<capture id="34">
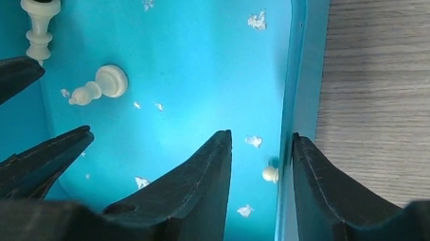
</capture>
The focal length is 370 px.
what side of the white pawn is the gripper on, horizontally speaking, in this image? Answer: right
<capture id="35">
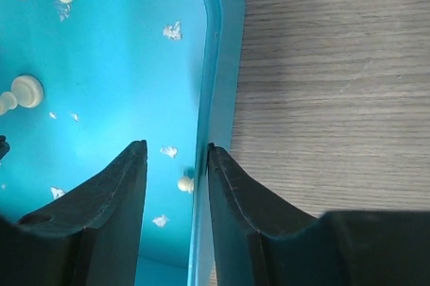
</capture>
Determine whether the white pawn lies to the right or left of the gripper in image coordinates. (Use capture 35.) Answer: left
